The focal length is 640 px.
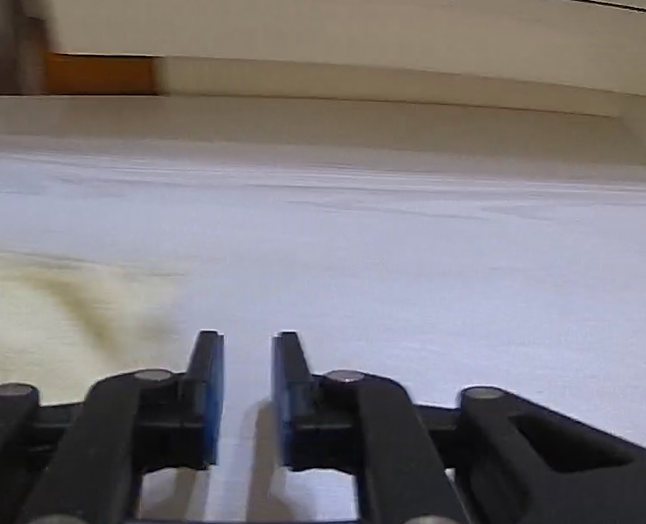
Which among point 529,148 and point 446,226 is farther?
point 529,148

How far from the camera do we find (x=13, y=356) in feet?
0.535

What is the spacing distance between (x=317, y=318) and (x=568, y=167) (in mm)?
133

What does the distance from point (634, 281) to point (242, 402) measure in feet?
0.466

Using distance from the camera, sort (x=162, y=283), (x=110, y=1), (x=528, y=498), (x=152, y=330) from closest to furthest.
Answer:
1. (x=528, y=498)
2. (x=152, y=330)
3. (x=162, y=283)
4. (x=110, y=1)

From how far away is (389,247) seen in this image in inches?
8.87

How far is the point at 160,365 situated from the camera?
17.1 centimetres

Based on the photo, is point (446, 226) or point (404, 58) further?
point (404, 58)

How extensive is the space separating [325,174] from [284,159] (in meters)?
0.020

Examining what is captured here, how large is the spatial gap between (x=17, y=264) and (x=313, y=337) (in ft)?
0.342

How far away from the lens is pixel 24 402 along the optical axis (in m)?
0.086

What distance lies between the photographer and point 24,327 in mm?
171

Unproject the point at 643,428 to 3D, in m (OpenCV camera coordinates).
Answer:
(0.096, 0.051, 0.169)

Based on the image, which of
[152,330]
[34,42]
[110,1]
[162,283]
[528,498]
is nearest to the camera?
[528,498]

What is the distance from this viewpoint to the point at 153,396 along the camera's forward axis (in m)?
0.098

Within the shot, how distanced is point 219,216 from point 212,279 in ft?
0.107

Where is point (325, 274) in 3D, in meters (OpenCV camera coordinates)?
(0.001, 0.004, 0.216)

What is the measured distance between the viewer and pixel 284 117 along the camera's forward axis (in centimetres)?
28.5

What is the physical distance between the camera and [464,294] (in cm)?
20.9

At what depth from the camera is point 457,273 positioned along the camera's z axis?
216mm

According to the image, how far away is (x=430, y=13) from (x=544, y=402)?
0.160 meters

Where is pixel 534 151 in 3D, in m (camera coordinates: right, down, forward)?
(0.093, -0.046, 0.265)

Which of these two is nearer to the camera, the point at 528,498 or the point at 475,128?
the point at 528,498
